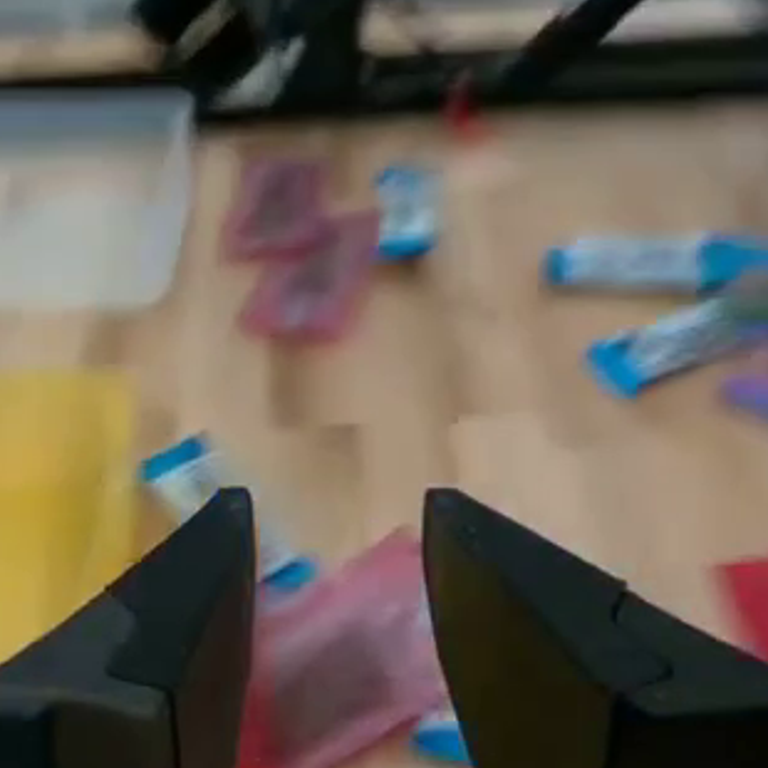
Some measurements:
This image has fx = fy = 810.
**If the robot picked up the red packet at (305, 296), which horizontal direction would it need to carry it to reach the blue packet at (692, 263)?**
right

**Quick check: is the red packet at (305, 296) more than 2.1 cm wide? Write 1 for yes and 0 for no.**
1

